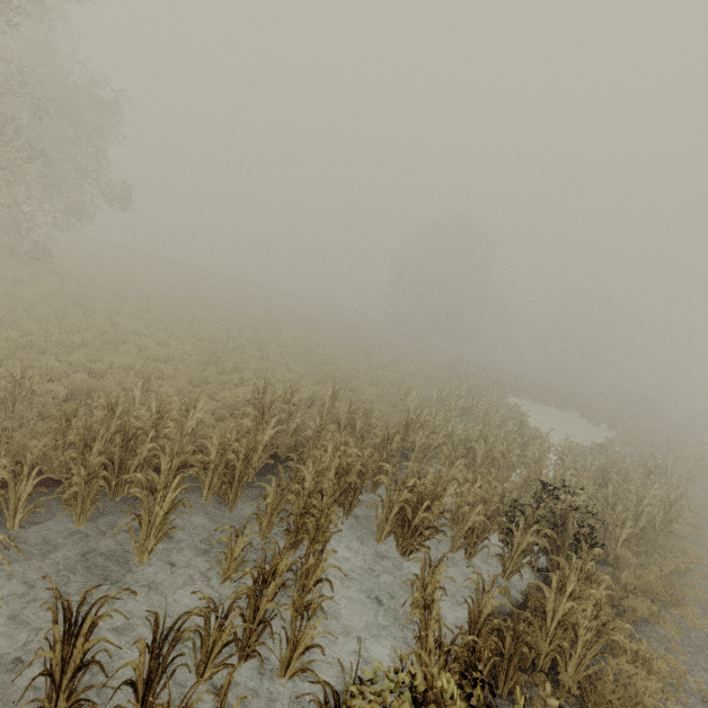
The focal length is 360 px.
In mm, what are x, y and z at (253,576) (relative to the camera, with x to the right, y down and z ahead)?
(-1173, 2590, 4191)

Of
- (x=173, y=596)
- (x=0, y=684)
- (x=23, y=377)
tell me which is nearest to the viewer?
(x=0, y=684)

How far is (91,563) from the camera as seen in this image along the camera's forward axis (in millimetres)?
5331

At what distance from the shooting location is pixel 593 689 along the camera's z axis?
5.29 meters

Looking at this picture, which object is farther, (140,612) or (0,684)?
(140,612)

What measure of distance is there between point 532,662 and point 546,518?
316 centimetres

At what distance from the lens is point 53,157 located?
1859 centimetres

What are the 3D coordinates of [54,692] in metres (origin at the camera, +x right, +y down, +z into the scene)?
(-2.90, 3.28, 3.49)

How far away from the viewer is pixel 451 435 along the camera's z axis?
493 inches

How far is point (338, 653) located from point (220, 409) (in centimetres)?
687

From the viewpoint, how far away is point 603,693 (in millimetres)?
5241

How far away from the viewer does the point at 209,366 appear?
45.8ft

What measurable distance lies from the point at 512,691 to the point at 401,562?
2684 mm

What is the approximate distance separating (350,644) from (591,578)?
14.8 ft

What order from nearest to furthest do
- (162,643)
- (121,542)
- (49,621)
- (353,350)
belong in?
(162,643)
(49,621)
(121,542)
(353,350)

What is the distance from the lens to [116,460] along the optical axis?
630 centimetres

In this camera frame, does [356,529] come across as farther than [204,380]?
No

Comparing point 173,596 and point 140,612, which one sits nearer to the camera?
point 140,612

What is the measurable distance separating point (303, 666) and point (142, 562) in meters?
2.90

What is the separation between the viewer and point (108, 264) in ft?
94.0
